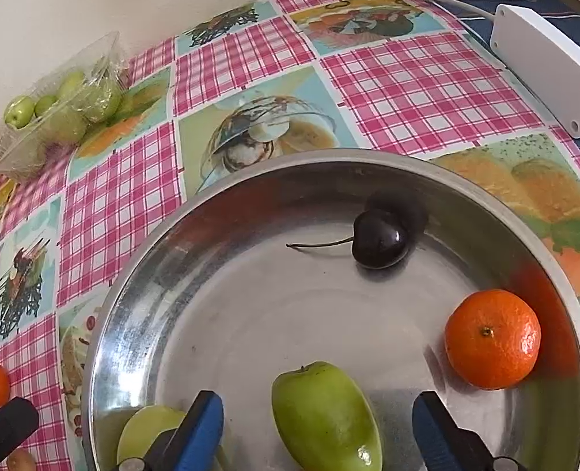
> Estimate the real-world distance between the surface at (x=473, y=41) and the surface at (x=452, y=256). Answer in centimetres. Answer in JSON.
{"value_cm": 21.2}
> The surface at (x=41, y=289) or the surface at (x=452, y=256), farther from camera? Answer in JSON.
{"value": "surface at (x=41, y=289)"}
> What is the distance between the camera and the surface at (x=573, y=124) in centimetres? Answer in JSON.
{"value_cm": 17.2}
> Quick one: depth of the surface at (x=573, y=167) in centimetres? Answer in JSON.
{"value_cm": 16.5}
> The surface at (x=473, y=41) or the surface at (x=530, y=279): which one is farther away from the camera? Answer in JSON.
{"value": "surface at (x=473, y=41)"}
